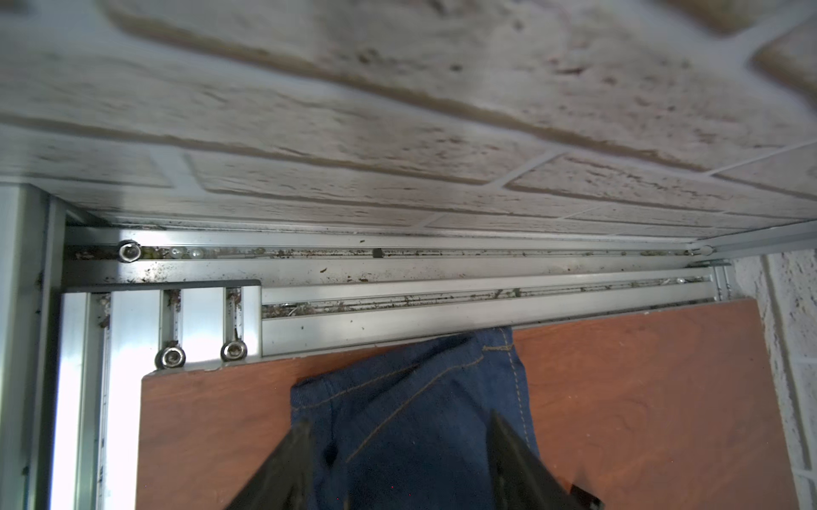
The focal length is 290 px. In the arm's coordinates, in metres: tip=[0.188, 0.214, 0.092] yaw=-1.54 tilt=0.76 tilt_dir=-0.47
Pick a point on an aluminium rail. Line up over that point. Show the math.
Aluminium rail: at (132, 336)
Where the gripper would land: (348, 389)
Error right in the image: about -0.106 m
Error up in the image: about 0.027 m
Image right, in the arm's axes = (cos(yaw), sin(yaw)) = (cos(-1.54), sin(-1.54)) = (0.031, -1.000)
Image up, in the arm's axes = (-sin(yaw), cos(yaw)) = (1.000, 0.031)
Move = error right * image right + error up * image up = -0.106 * (0.031, -1.000) + 0.027 * (1.000, 0.031) = (0.024, 0.107) m
New position = tip + move = (0.188, 0.214) + (0.024, 0.107) = (0.212, 0.321) m
Distance to move = sqrt(0.024^2 + 0.107^2) = 0.110 m
Lined up already (within 0.02 m)? 0.110 >= 0.02, so no
